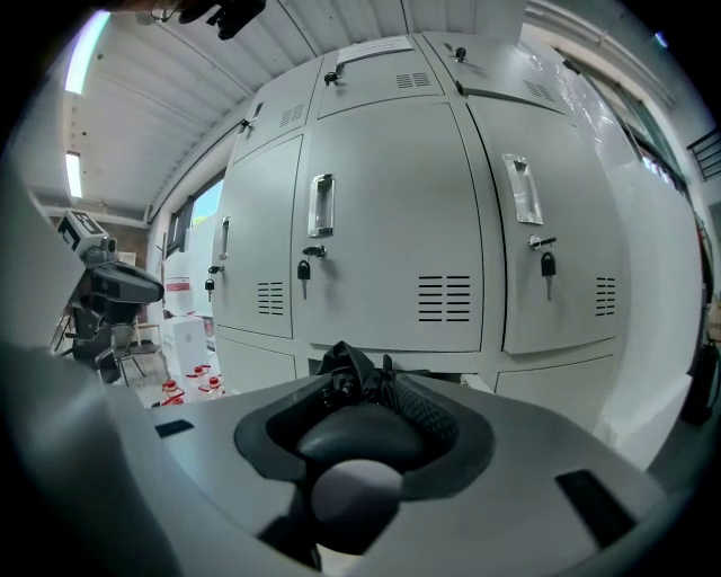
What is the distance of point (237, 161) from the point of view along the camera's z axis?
1.164 feet

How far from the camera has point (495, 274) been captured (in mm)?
200

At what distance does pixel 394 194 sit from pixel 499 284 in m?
0.199

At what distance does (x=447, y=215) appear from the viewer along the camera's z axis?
0.215 metres

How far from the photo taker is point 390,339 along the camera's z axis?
239 millimetres

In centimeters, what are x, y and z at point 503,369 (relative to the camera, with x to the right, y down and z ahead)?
(20.6, 12.0, 19.7)

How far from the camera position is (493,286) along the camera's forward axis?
0.201 metres

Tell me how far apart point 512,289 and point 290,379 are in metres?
0.403

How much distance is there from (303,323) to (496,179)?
390 millimetres

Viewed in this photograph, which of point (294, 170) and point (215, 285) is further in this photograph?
point (215, 285)

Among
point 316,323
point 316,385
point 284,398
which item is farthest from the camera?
point 316,323

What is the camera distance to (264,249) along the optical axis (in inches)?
12.11

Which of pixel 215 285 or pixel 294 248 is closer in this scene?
pixel 294 248

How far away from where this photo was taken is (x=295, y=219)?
0.935 ft

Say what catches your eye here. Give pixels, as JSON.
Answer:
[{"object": "umbrella", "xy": [358, 434]}]

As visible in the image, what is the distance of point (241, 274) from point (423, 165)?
410 mm

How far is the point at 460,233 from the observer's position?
211mm

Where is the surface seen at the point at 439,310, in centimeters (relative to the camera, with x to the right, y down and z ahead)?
(10.4, 3.0, 22.1)
